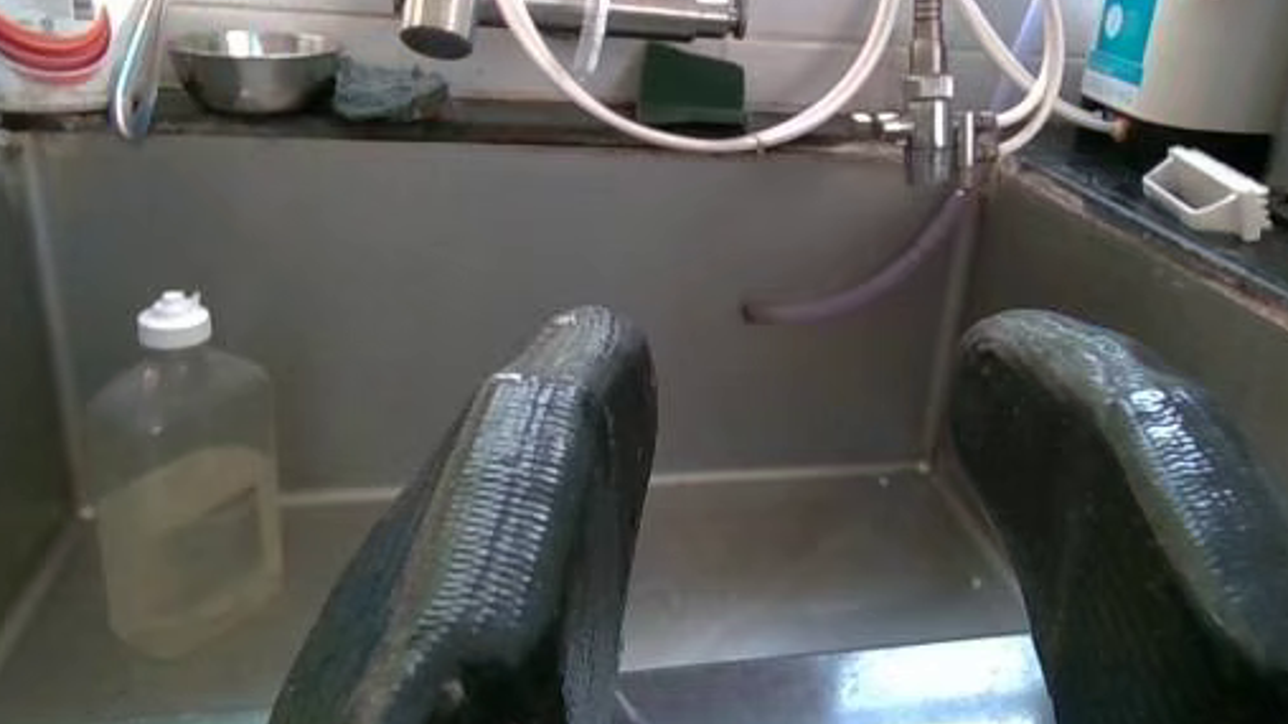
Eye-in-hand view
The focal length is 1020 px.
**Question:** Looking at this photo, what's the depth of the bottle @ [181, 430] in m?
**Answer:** 0.458

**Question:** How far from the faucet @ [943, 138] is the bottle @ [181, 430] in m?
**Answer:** 0.374

